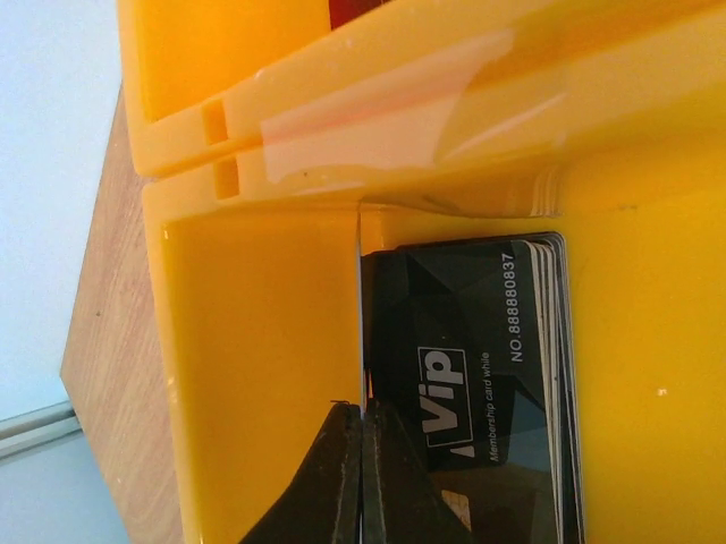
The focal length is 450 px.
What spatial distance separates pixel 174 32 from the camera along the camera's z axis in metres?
0.097

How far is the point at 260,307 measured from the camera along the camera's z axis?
0.110 m

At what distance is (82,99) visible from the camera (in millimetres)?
261

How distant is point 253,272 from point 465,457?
0.247ft

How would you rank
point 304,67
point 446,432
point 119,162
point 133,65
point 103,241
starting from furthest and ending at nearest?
1. point 103,241
2. point 119,162
3. point 446,432
4. point 133,65
5. point 304,67

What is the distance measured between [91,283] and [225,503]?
291mm

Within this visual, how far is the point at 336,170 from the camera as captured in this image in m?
0.063

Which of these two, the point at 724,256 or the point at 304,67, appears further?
the point at 724,256

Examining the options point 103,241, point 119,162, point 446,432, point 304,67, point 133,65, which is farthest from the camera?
point 103,241

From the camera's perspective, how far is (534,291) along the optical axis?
105 millimetres

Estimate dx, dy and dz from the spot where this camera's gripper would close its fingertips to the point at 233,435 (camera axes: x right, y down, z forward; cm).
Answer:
(-3.1, 0.6, 1.0)

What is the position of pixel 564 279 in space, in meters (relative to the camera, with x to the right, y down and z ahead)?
(0.052, 0.003, 0.111)

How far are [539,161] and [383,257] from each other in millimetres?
81

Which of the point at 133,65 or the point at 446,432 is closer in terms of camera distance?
the point at 133,65

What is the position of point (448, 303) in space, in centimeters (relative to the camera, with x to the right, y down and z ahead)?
(2.4, 0.9, 11.8)

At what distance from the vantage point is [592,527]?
11.9cm

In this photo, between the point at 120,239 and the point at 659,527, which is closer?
the point at 659,527

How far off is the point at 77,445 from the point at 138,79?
47.5cm

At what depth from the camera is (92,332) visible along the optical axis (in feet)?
1.130

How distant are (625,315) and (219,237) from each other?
0.325ft

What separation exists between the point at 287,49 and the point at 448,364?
0.318 feet

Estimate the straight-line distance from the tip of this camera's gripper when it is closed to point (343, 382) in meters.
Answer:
0.037

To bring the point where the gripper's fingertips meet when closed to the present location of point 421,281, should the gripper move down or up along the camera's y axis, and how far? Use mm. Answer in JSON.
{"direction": "up", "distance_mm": 30}

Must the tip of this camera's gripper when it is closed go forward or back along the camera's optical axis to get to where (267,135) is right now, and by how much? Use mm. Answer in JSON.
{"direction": "back", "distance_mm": 26}

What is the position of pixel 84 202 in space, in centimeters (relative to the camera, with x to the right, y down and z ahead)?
(-19.2, -4.6, 30.8)

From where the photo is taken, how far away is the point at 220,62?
0.106 meters

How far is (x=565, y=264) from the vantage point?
0.113 metres
